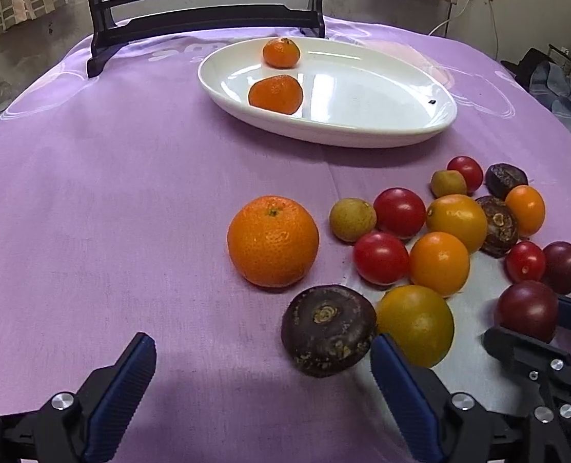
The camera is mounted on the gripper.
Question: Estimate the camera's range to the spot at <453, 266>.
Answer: Maybe 15 centimetres.

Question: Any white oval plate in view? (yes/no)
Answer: Yes

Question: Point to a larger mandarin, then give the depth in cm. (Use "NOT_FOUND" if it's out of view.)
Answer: <273, 241>, 14 centimetres

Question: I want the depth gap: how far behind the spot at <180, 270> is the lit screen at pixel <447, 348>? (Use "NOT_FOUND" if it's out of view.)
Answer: NOT_FOUND

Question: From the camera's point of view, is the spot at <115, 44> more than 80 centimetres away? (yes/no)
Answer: No

